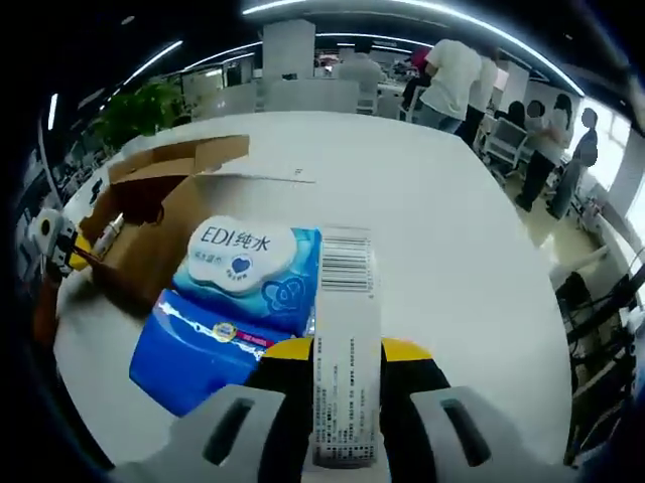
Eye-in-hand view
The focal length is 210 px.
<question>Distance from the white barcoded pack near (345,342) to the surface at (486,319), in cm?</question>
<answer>It comes to 22.4 centimetres.</answer>
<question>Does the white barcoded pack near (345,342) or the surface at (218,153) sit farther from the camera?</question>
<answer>The surface at (218,153).</answer>
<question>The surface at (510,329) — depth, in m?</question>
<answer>0.192 metres or so.</answer>
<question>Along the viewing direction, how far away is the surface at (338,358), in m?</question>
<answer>The depth is 0.082 metres.</answer>
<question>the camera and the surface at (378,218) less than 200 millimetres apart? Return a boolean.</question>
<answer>false</answer>
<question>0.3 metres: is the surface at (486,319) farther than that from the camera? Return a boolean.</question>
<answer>false</answer>
